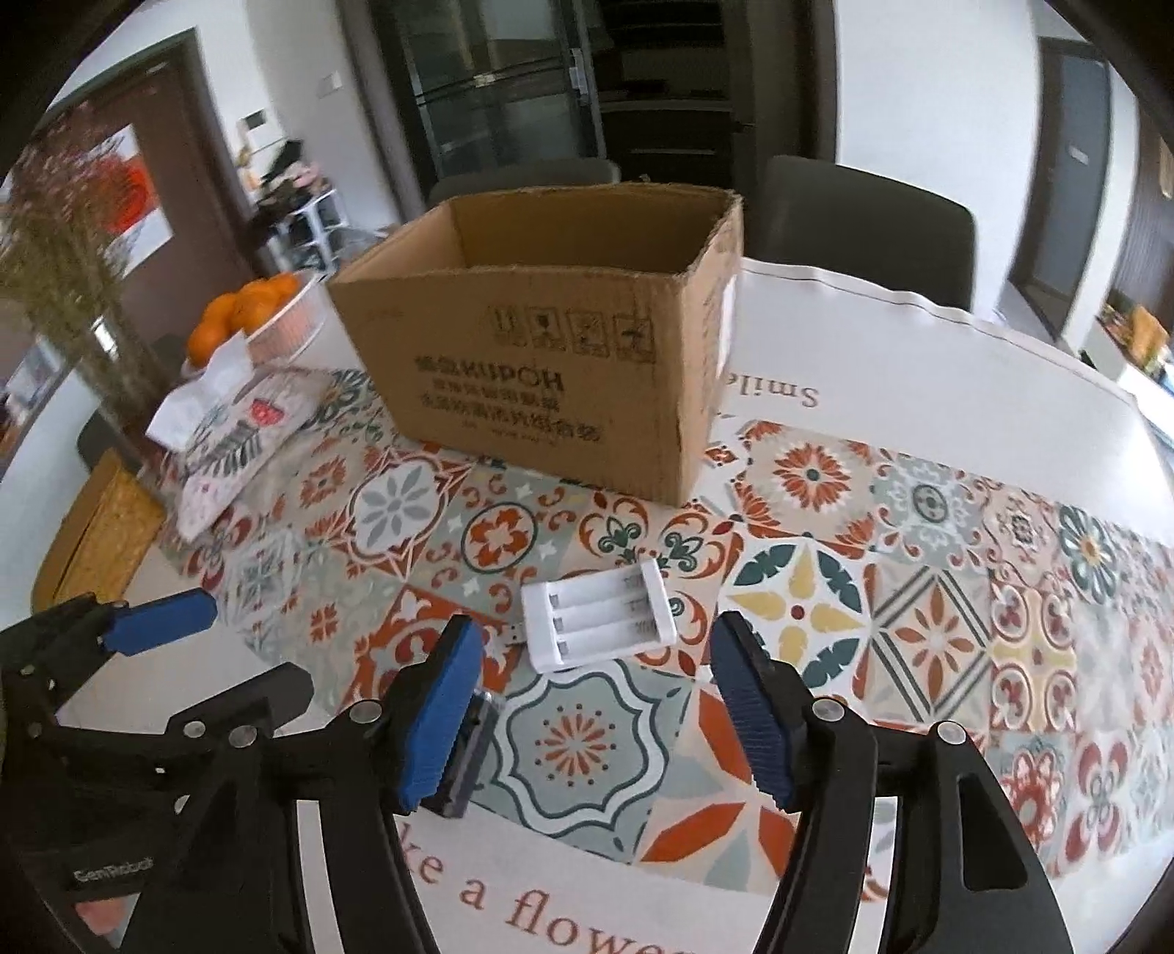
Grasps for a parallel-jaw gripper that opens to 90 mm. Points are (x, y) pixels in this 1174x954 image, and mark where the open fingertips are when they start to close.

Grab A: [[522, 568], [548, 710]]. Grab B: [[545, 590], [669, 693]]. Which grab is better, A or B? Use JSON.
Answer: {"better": "A", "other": "finger_hits_object"}

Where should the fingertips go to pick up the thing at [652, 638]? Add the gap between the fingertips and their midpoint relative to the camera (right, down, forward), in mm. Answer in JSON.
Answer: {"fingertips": [[595, 569], [617, 671]], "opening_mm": 61, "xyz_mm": [6, 59, 234]}

